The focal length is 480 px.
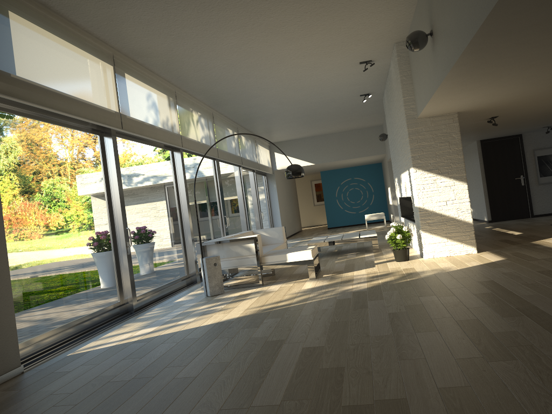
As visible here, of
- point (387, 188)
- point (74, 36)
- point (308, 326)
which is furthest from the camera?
point (387, 188)

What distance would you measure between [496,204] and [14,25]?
1043 cm

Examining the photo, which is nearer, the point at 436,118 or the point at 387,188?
the point at 436,118

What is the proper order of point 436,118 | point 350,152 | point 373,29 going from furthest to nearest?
point 350,152
point 436,118
point 373,29

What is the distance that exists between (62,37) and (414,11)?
3883 millimetres

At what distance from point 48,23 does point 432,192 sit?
198 inches

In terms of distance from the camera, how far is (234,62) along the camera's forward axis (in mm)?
6610

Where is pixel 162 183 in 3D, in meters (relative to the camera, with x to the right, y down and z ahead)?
(-1.62, -0.25, 6.81)

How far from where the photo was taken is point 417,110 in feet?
21.4

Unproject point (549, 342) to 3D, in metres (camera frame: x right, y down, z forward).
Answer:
(1.54, 0.79, 2.68)

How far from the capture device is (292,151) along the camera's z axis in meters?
14.7

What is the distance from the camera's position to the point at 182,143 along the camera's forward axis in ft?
24.2

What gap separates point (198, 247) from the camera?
641 cm

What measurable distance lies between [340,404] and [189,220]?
536 centimetres

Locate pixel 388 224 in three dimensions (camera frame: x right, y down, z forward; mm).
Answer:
(3764, 789, 15933)

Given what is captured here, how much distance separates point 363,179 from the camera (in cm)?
1775

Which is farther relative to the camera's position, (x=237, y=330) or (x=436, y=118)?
(x=436, y=118)

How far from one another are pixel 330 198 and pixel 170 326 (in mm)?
13930

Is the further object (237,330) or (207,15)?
(207,15)

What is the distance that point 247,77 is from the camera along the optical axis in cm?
742

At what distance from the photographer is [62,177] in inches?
184

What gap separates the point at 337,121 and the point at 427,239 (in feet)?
21.2

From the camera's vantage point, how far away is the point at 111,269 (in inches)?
210
